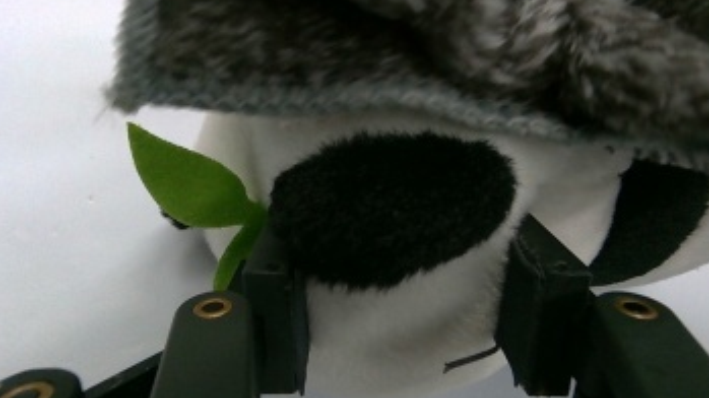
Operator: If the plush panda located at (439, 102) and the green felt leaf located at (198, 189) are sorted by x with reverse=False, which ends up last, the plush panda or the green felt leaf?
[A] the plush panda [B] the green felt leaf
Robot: [A]
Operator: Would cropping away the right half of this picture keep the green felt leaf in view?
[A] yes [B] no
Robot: [A]
